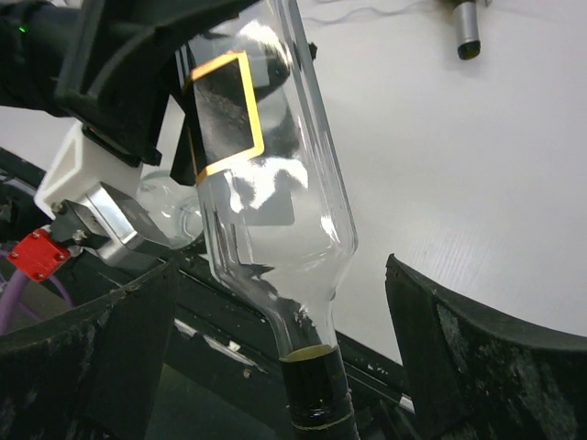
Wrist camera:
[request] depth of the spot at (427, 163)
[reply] 509 millimeters
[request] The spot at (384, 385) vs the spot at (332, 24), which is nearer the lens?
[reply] the spot at (384, 385)
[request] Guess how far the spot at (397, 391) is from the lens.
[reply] 465 millimeters
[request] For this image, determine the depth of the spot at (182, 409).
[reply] 503 millimeters
